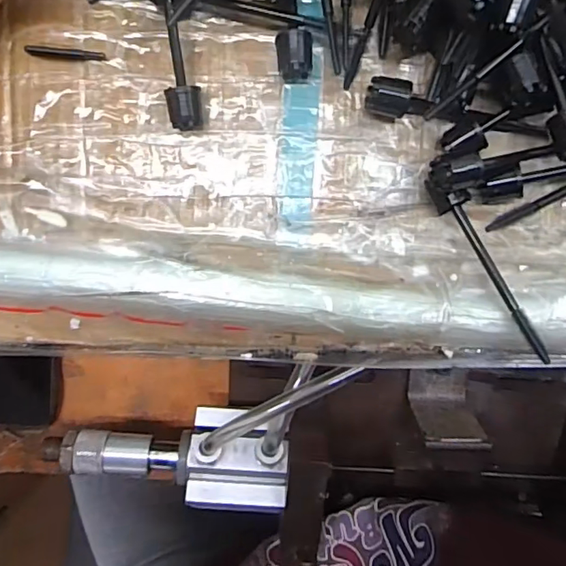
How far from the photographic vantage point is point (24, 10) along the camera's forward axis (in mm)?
224

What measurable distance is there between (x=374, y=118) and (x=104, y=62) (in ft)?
0.387

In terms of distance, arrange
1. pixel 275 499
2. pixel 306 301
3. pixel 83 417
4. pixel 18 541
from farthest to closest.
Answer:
pixel 18 541, pixel 83 417, pixel 275 499, pixel 306 301

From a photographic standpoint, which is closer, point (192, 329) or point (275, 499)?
point (192, 329)

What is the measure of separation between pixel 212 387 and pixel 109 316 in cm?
15.6

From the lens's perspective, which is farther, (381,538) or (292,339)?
(381,538)

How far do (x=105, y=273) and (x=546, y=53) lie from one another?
0.637 ft

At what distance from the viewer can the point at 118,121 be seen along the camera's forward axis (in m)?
0.227

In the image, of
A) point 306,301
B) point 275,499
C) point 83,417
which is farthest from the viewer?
point 83,417

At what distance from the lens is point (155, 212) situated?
0.228 meters

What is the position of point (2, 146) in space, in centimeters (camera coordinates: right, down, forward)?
(-12.1, -5.9, 22.7)

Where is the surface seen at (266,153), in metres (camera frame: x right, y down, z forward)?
(-0.007, -0.056, 0.227)

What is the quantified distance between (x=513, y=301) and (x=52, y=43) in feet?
0.720

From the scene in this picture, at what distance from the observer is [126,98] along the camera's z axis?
8.91 inches

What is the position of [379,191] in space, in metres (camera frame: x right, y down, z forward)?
(0.042, -0.040, 0.229)

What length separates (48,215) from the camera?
225 millimetres

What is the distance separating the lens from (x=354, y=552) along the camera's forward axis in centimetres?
29.7

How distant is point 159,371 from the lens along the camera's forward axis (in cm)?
36.7

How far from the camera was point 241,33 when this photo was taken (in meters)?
0.224

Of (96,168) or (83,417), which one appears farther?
(83,417)

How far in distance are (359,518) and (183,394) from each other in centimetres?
14.1

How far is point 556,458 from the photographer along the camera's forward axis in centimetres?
33.5

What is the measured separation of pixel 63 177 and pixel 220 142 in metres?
0.069
